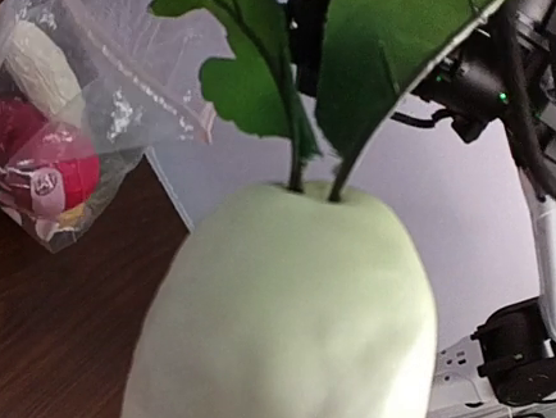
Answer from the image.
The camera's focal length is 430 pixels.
Distance of the point at <504, 113> from the lens in meters? No need to be exact. Answer: ~0.25 metres
Please report the distance between the lens and the point at <114, 234>. Give it in meters. No need to be exact. Answer: ~0.51 metres
Is the point at <516, 368> less than 0.6 metres out from the lens? Reply YES or NO. Answer: YES
What's the depth to the point at <49, 300> in meters? No need to be exact. Answer: ~0.39 metres
farther from camera: the point at <128, 264> or the point at <528, 139>? Answer: The point at <128, 264>
